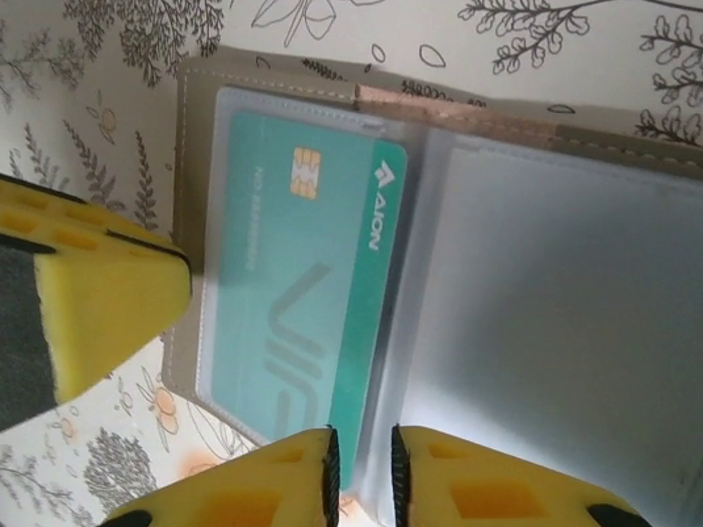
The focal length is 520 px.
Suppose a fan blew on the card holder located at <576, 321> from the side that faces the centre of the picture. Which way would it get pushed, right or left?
Right
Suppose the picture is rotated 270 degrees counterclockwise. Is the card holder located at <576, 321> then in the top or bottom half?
Bottom
